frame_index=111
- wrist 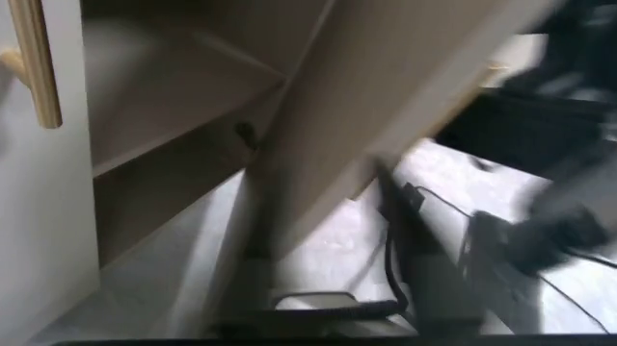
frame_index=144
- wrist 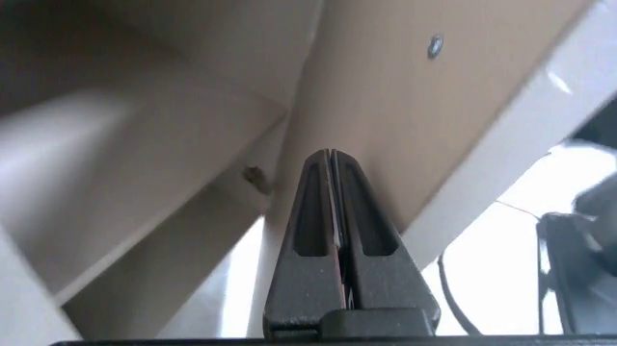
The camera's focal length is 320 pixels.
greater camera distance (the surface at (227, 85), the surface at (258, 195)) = surface at (258, 195)
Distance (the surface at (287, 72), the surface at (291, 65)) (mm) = 12
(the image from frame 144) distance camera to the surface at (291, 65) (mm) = 435
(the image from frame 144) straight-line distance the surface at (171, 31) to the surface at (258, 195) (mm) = 317
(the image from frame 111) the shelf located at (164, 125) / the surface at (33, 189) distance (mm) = 176
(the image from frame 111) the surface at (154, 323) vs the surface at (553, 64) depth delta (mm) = 404
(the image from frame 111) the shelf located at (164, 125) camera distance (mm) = 398
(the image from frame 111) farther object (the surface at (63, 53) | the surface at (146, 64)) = surface at (146, 64)
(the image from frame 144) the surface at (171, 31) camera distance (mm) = 468
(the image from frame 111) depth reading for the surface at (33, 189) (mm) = 243
